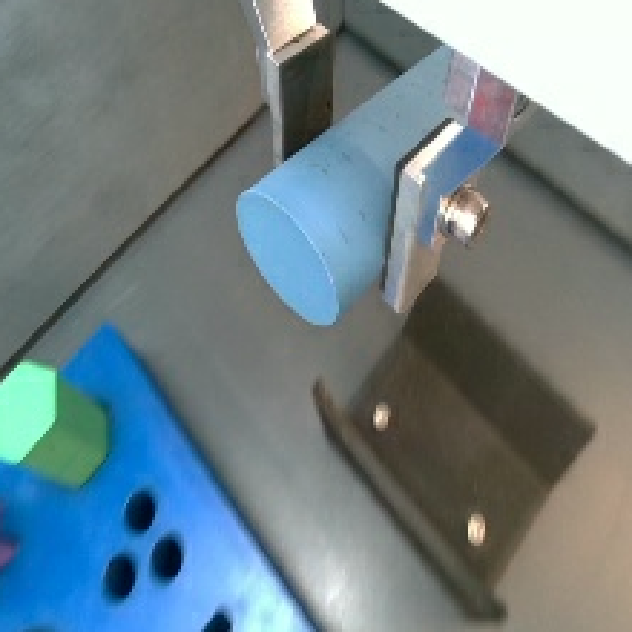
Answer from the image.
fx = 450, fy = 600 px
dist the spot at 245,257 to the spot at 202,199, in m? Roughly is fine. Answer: I'd say 0.06 m.
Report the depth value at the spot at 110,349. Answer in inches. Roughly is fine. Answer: The camera is 12 in from the spot at 110,349.
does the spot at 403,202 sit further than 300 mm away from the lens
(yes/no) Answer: no
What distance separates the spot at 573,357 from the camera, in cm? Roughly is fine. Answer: Close to 30 cm.
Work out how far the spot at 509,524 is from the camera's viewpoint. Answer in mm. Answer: Maybe 266 mm.
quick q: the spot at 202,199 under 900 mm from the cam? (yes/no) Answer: yes
